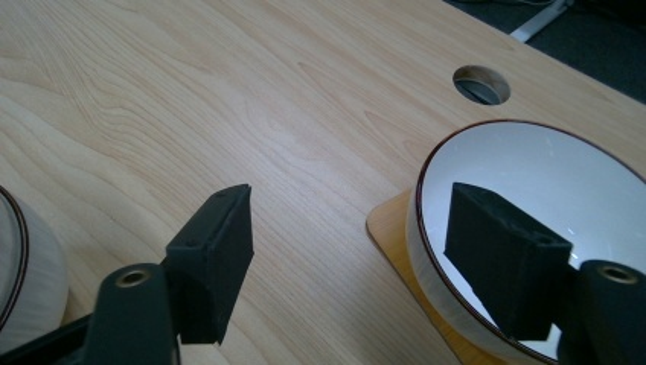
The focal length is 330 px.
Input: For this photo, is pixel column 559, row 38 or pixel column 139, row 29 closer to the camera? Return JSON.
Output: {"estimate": "pixel column 139, row 29"}
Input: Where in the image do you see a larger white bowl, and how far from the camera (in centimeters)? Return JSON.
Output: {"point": [17, 266], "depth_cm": 12}
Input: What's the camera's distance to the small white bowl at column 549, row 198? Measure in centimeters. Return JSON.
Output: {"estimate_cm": 18}
